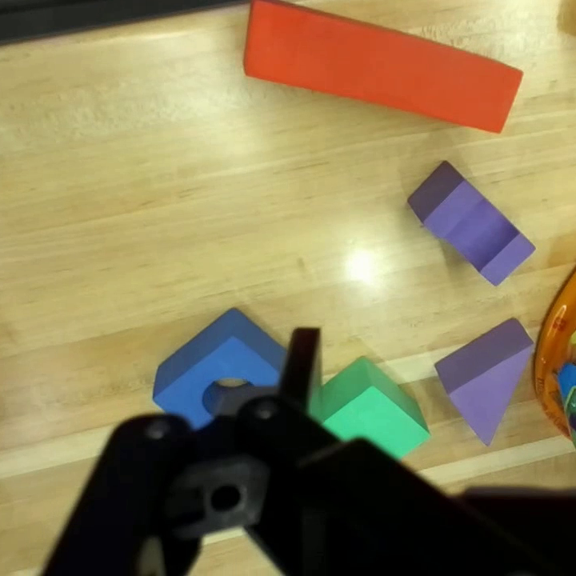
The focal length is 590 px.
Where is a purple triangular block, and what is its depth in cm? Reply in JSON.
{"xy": [485, 376], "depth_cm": 43.6}
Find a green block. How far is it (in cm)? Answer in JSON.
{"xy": [374, 412], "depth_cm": 42.7}
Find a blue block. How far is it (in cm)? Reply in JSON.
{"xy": [207, 356], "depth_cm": 38.0}
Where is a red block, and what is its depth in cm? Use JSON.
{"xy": [379, 68], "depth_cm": 30.9}
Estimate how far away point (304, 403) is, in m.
0.124
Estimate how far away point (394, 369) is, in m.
0.462
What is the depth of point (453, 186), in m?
0.360
